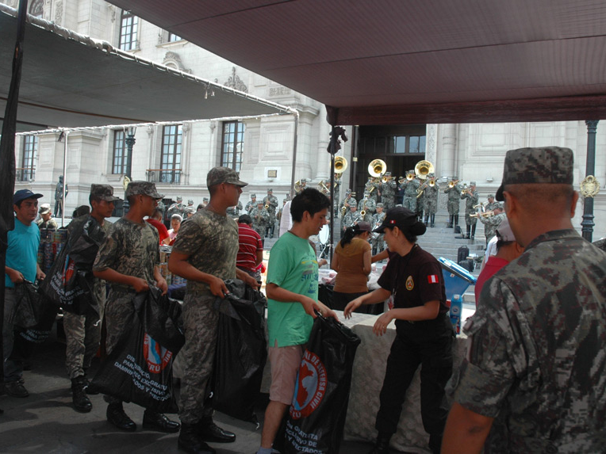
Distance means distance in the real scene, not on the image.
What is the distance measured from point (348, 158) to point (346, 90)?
19993 millimetres

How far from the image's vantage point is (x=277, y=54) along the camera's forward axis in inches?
152

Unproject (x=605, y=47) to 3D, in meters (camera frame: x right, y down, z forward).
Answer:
(2.03, -1.20, 3.32)

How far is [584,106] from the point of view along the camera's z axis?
4.34 m

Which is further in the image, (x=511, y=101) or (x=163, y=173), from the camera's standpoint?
(x=163, y=173)

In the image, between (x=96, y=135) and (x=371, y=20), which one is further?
(x=96, y=135)

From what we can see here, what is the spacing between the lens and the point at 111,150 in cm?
3107

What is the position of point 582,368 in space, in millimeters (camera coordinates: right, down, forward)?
(723, 367, 1285)

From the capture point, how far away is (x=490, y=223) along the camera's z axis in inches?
594

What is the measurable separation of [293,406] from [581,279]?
81.2 inches

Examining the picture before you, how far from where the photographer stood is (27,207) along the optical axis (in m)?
4.33

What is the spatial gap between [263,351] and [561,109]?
339 centimetres

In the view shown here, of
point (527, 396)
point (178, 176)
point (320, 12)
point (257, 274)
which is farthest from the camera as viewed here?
point (178, 176)

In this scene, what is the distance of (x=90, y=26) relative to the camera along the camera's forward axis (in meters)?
30.2

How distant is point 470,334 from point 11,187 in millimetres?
3274

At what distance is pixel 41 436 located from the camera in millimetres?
3501

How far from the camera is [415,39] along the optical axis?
3.39 metres

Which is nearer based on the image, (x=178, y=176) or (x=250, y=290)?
(x=250, y=290)

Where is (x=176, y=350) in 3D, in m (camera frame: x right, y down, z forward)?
(-0.89, 0.87, 3.46)

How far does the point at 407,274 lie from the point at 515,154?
171cm

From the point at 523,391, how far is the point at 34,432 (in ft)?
11.6

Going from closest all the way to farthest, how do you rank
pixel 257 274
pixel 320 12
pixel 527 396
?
pixel 527 396 → pixel 320 12 → pixel 257 274

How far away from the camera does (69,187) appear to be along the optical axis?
99.5ft
